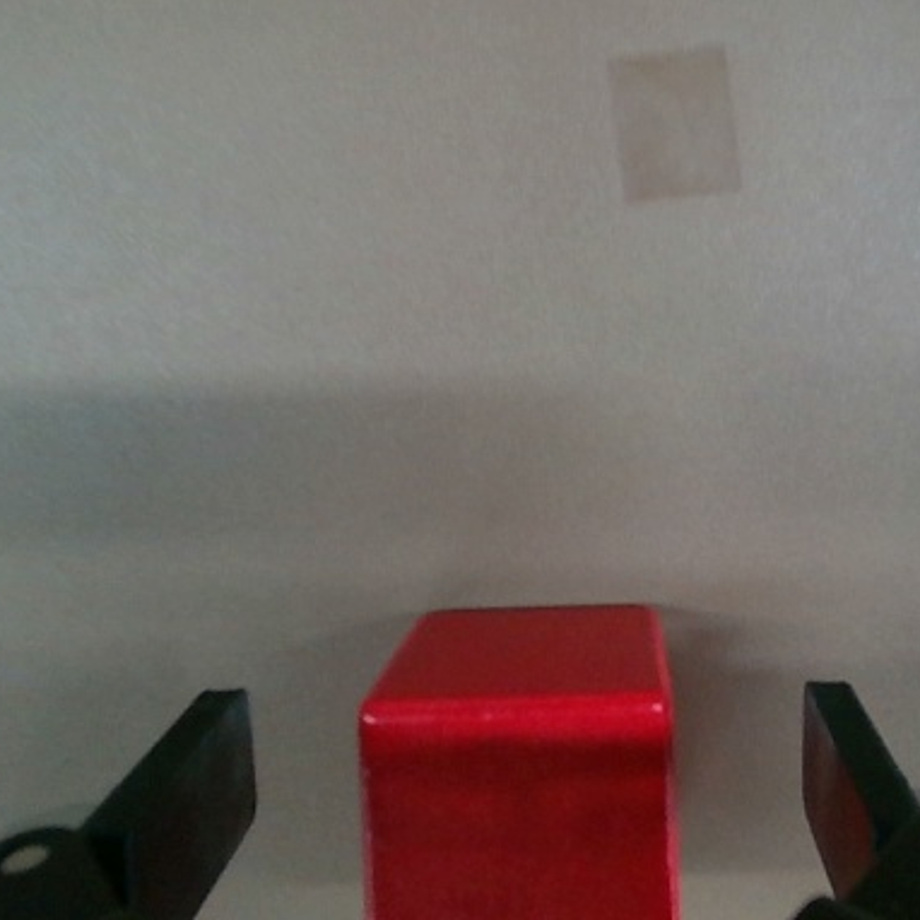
| the red block lateral position vs fingertips | left: 2 mm |
| the red block distance to camera | 144 mm |
